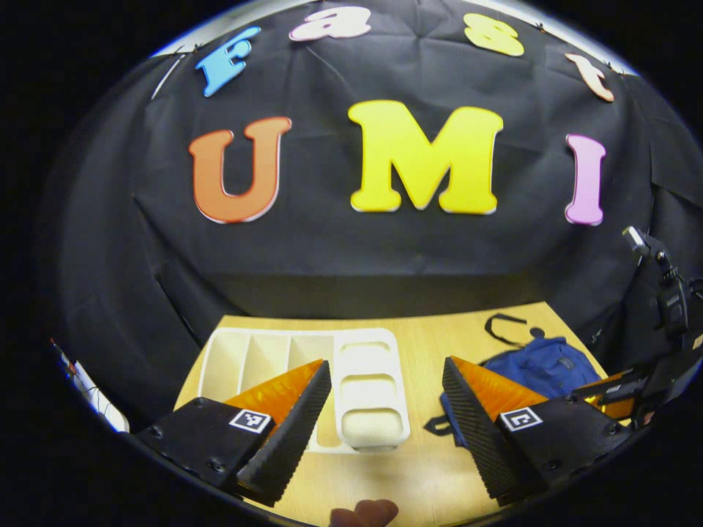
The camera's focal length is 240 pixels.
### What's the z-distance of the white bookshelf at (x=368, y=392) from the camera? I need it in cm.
About 34.3 centimetres.

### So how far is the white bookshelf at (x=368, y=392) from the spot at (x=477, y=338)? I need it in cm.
roughly 43.4 centimetres

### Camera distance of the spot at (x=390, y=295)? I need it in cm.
I'd estimate 68.0 centimetres.

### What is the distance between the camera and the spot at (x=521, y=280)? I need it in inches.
The camera is 23.8 inches from the spot at (x=521, y=280).

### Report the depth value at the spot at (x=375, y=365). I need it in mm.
Somewhere near 381 millimetres.

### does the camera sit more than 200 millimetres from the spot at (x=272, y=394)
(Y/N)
N

